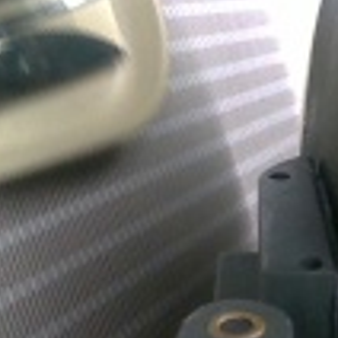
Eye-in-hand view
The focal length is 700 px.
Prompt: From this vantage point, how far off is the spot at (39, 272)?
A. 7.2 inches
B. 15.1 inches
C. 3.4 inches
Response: A.

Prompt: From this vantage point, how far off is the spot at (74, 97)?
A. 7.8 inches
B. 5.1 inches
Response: A.

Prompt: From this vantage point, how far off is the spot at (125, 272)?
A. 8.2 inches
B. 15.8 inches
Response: A.

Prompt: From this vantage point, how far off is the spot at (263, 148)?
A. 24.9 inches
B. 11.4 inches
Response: B.

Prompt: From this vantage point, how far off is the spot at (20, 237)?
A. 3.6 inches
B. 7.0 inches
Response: B.

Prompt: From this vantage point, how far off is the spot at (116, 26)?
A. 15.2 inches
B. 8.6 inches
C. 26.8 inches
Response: B.

